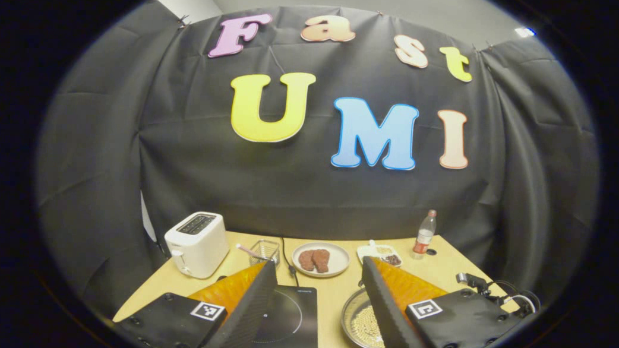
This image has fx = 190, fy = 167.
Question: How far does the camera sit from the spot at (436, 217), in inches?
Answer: 30.5 inches

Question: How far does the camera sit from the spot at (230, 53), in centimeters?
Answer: 66.3 centimeters

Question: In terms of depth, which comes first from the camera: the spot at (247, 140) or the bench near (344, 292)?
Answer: The bench near (344, 292)

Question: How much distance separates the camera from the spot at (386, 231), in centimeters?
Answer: 80.7 centimeters

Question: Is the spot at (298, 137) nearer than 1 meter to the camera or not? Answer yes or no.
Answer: Yes

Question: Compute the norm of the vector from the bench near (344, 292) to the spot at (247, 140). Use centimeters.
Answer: 73.0 centimeters

